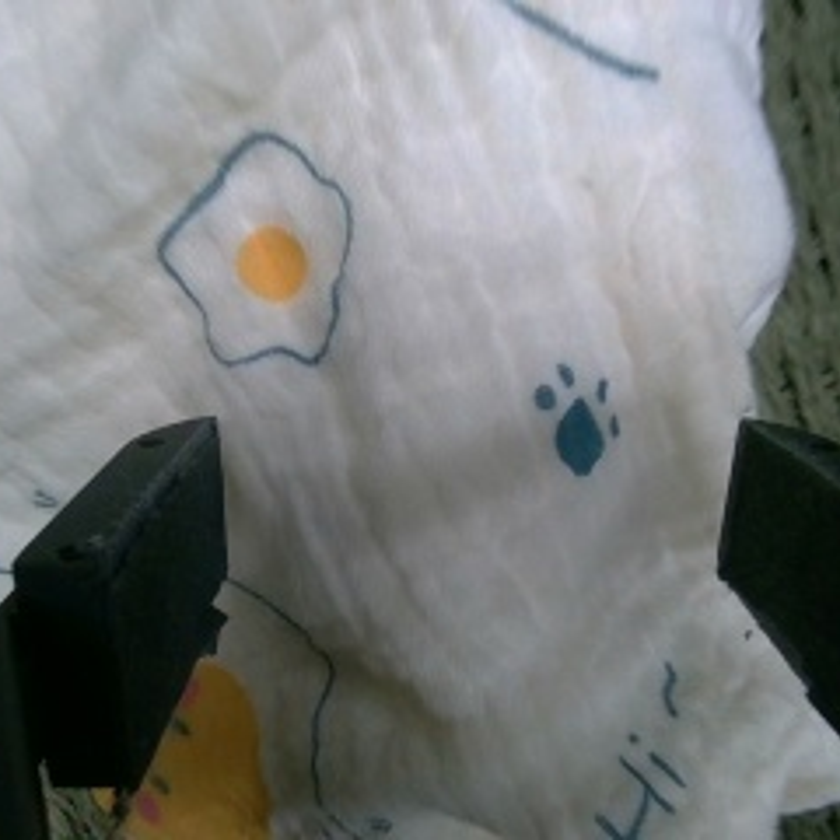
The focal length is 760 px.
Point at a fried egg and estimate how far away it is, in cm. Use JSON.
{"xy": [267, 260], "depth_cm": 9.8}
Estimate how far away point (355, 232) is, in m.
0.10
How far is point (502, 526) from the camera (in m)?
0.10
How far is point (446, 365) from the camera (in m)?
0.10
